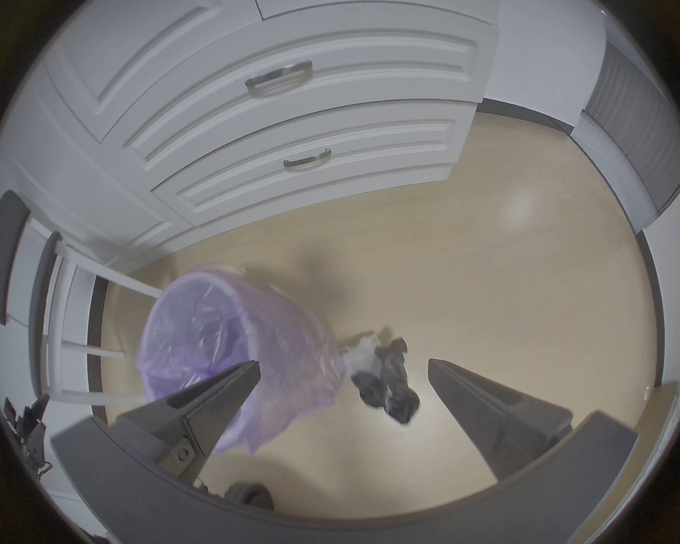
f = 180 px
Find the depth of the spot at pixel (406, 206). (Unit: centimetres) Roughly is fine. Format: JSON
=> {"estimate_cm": 48}
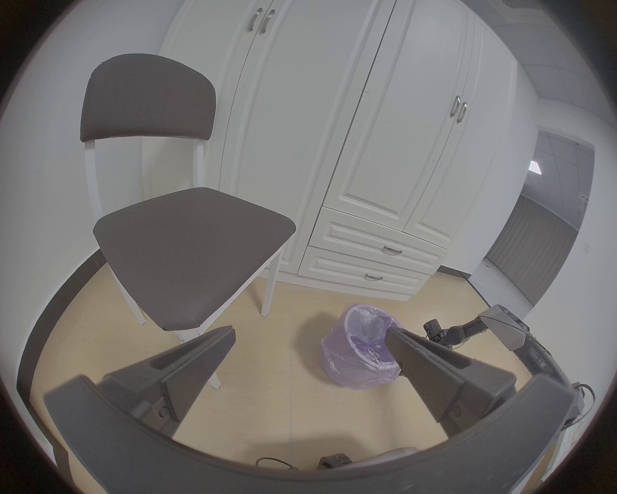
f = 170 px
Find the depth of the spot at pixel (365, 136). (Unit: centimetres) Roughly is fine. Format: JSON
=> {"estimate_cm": 49}
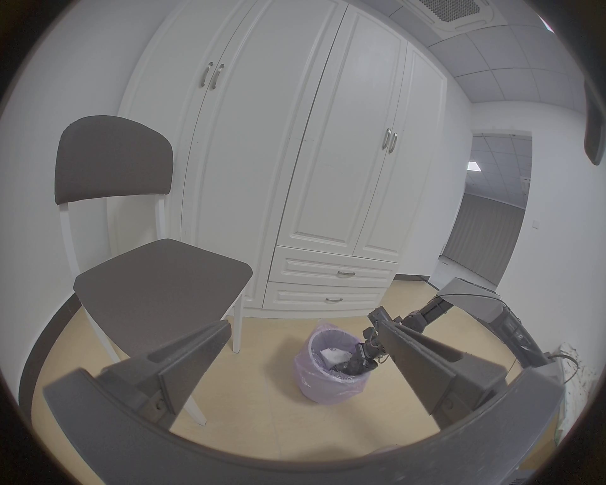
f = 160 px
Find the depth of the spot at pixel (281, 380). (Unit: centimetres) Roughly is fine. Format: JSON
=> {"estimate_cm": 54}
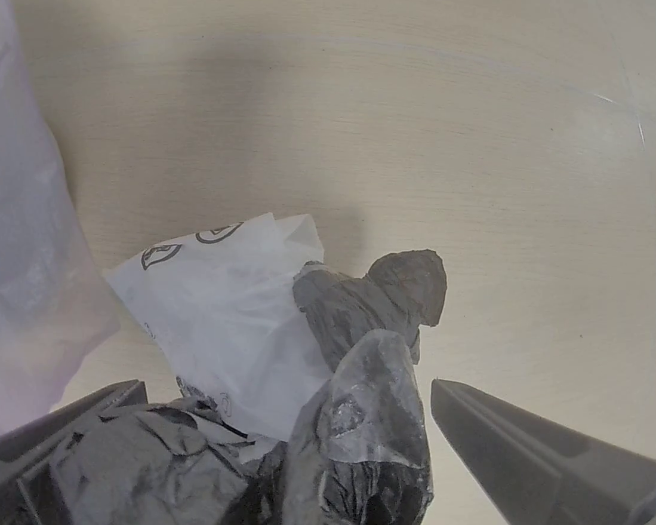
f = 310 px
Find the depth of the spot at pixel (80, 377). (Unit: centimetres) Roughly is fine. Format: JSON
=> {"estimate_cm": 16}
